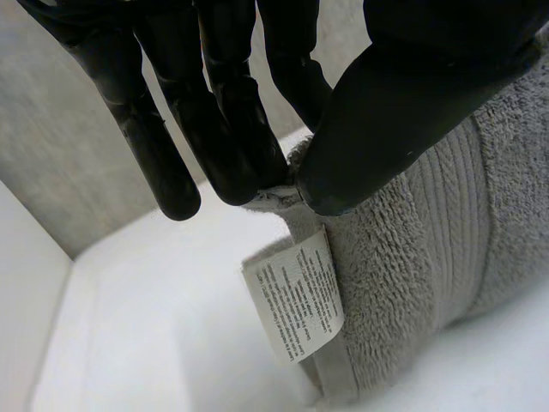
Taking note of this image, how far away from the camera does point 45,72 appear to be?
22.64 inches

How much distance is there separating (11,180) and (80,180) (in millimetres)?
109

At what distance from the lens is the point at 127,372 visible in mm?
342

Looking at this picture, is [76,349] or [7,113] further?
[7,113]

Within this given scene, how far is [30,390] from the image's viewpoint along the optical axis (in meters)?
0.372

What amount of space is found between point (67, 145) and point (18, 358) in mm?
383

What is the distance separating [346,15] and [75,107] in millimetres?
599

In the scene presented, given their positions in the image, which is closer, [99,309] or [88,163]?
[99,309]

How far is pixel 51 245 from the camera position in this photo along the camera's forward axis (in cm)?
62.3

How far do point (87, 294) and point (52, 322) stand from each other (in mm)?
57

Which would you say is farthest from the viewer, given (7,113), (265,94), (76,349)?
(265,94)

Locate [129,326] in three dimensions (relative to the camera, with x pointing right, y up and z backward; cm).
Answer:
(-17.7, -14.3, -40.5)

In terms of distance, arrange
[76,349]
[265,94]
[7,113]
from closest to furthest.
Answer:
[76,349] < [7,113] < [265,94]

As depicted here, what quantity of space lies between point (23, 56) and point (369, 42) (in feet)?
2.292

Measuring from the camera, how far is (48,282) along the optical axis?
0.540 m

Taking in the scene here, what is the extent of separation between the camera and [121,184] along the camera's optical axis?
677 millimetres

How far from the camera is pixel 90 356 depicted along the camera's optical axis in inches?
15.24

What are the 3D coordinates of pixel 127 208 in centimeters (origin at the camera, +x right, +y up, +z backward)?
(-30.7, 0.2, -69.6)

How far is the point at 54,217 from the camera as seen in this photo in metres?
0.647

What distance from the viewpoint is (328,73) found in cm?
77.9

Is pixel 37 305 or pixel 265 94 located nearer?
pixel 37 305

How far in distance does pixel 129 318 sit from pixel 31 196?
0.373 m

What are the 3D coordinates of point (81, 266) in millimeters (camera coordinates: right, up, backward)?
(-362, -107, -623)
